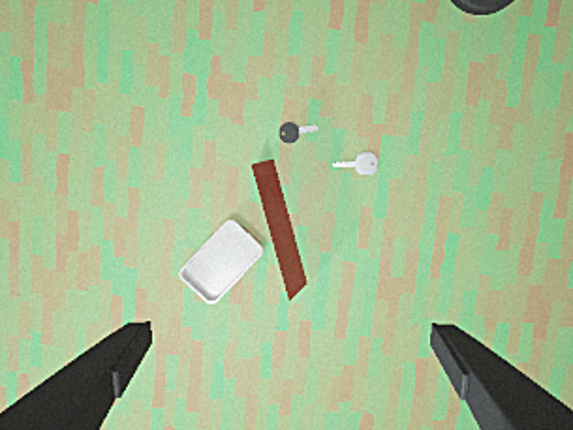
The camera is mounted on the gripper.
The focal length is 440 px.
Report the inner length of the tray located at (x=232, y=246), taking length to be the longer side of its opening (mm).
91
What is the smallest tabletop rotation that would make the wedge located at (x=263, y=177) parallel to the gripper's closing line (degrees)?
75
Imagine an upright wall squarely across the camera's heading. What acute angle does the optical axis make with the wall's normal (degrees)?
81
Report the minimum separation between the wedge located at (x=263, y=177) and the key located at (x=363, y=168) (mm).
64
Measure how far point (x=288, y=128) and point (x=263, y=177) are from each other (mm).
66
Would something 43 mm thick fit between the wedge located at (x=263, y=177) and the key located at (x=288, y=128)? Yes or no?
no
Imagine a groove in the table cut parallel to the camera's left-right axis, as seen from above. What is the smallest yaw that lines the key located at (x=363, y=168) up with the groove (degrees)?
1
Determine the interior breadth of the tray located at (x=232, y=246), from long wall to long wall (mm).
53
